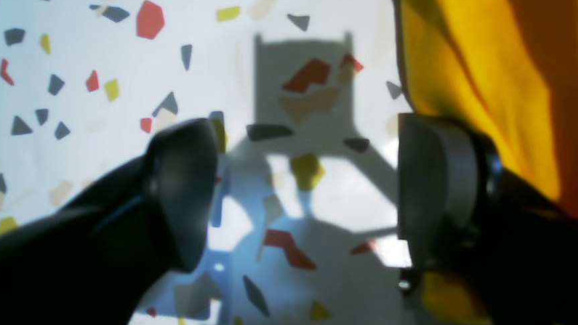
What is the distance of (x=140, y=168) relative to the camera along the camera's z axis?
86mm

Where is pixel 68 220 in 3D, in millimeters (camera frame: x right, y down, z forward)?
(-39, 10, 67)

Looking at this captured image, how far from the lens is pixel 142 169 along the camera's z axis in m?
0.08

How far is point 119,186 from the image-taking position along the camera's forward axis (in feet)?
0.26

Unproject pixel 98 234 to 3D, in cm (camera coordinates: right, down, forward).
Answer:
(-3.4, 1.3, 6.8)

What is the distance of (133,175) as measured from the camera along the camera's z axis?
3.32 inches

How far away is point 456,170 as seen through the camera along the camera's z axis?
7.3 cm

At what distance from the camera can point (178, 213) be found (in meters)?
0.09

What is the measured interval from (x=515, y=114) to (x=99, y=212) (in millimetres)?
120

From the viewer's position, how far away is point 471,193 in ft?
0.24

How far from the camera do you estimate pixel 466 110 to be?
0.11 meters

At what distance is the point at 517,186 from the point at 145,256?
83 millimetres

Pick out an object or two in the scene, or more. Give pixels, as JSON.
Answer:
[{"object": "T-shirt", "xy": [551, 60]}, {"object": "speckled tablecloth", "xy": [85, 60]}]
